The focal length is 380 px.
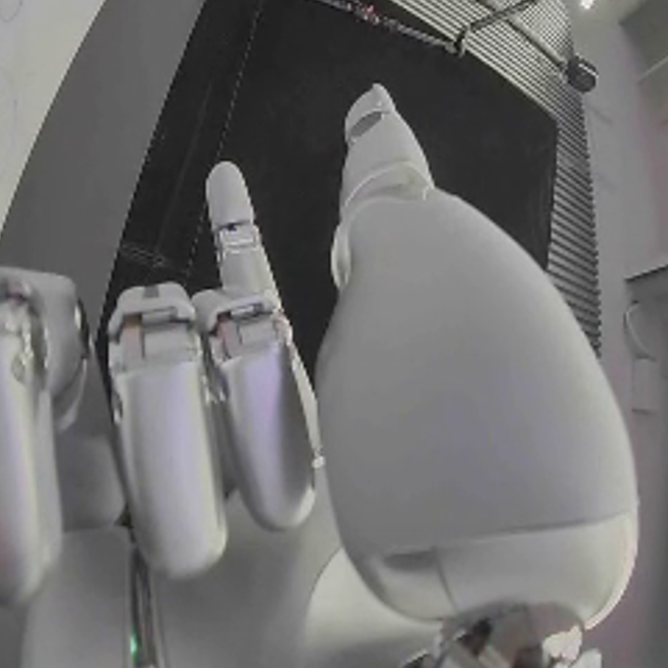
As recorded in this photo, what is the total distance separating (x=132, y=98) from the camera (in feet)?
1.246

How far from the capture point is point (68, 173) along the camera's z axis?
10.60 inches

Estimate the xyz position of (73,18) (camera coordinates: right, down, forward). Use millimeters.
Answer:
(-187, -167, 185)

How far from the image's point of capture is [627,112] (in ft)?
6.022

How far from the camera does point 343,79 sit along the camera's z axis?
94.8cm

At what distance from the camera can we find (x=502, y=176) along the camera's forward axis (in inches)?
45.67

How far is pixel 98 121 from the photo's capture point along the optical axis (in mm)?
301

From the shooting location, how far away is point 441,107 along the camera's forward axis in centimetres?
106.1

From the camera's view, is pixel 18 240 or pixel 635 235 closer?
pixel 18 240

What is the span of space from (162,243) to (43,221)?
59.0 cm

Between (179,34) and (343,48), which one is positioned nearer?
(179,34)

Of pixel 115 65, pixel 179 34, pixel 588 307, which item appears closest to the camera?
pixel 115 65

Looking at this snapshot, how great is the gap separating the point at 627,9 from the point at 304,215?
341.5 centimetres

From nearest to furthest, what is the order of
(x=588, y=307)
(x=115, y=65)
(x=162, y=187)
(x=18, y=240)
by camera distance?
(x=18, y=240) < (x=115, y=65) < (x=162, y=187) < (x=588, y=307)

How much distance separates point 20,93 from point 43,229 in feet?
0.376

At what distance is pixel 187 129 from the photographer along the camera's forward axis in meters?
0.813

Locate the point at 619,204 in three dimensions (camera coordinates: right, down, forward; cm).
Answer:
(160.7, -51.3, 168.3)

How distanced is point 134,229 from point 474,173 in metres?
1.005

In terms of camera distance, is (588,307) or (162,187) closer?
(162,187)

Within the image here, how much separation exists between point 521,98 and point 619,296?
1.068m

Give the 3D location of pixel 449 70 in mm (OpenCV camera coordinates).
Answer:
(386, -685, 1069)

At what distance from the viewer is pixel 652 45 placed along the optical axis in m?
1.930

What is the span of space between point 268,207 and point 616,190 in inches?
77.10
